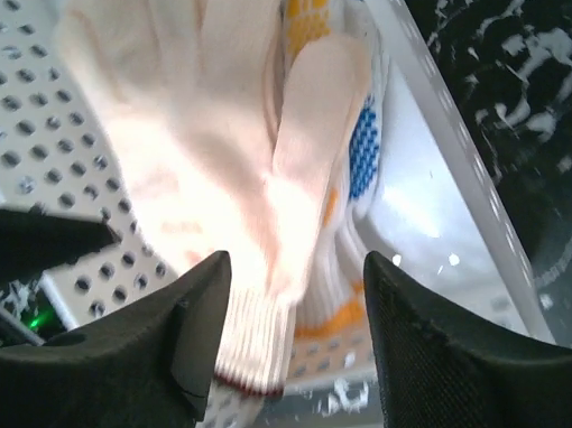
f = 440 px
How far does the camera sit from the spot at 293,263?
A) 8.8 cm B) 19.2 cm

B

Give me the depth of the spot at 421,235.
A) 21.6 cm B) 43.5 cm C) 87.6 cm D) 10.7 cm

A

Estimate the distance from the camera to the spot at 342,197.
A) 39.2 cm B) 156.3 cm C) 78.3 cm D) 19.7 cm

D

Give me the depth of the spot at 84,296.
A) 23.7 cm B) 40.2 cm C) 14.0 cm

A

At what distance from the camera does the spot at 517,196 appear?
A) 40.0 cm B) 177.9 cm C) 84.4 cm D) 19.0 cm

D

